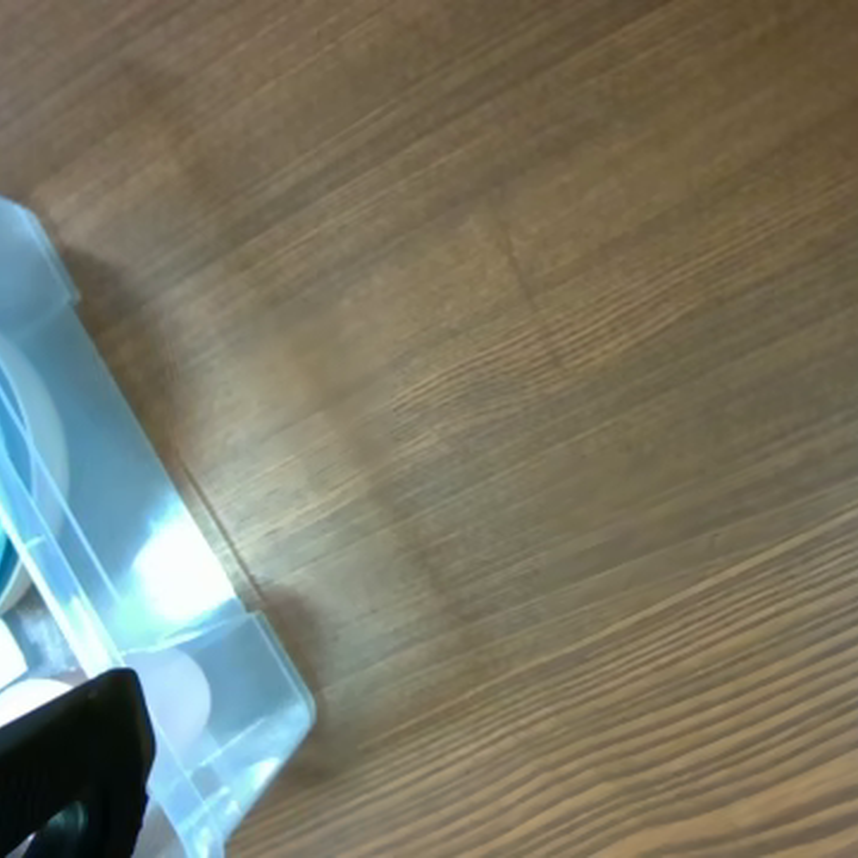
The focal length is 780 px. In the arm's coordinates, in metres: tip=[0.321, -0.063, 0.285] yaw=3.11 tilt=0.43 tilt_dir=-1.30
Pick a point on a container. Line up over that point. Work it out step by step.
Container: pixel (129, 604)
Where the gripper would land: (622, 483)
Offset right in the image ≈ -0.214 m
Offset up in the image ≈ -0.051 m
Image right, in the arm's axes = (cos(yaw), sin(yaw)) = (cos(3.11), sin(3.11)) = (-1.000, 0.032)
Image up, in the arm's axes = (-sin(yaw), cos(yaw)) = (-0.032, -1.000)
Move = offset right · image right + offset up · image up = -0.214 · (-1.000, 0.032) + (-0.051) · (-0.032, -1.000) = (0.216, 0.044) m
New position = tip + move = (0.321, -0.063) + (0.216, 0.044) = (0.537, -0.019) m
Length of the move = √(0.216² + 0.044²) = 0.220 m
Lined up before moving (within 0.02 m)? 0.220 ≥ 0.02, so no
